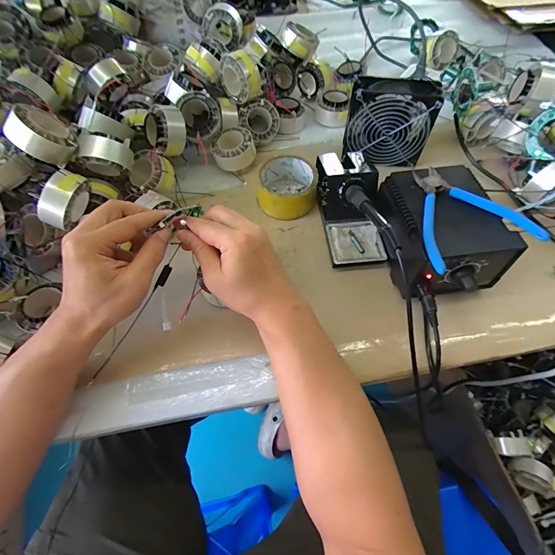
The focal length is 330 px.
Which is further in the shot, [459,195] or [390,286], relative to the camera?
[390,286]

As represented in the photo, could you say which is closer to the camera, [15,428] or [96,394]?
[15,428]

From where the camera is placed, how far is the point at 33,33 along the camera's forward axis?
52.2cm

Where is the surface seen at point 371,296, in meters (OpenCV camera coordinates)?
(0.120, 0.024, 0.423)

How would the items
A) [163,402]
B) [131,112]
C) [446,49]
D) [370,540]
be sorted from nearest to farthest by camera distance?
[370,540]
[163,402]
[131,112]
[446,49]

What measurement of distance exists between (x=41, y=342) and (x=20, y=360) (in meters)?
0.023

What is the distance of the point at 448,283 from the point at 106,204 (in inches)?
14.99

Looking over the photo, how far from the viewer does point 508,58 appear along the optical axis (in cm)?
70.6

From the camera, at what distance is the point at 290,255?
45.2 centimetres

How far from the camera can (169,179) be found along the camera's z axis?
0.465 m

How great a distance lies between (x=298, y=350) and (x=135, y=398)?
0.625 ft

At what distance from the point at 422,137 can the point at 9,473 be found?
0.626 m

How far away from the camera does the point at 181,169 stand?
21.67 inches

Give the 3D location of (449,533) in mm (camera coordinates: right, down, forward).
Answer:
(282, 419, 544)

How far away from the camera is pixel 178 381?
371 mm

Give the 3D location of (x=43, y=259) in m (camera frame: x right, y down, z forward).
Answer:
(-0.299, -0.024, 0.425)

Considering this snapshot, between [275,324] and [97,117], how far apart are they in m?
0.348

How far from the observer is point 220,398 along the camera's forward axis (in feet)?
1.190

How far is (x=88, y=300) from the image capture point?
291mm

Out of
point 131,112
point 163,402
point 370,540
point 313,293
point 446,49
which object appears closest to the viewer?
point 370,540

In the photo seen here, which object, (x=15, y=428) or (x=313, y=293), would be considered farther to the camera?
(x=313, y=293)

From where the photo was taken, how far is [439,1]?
2.755 ft

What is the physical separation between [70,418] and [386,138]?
1.772ft
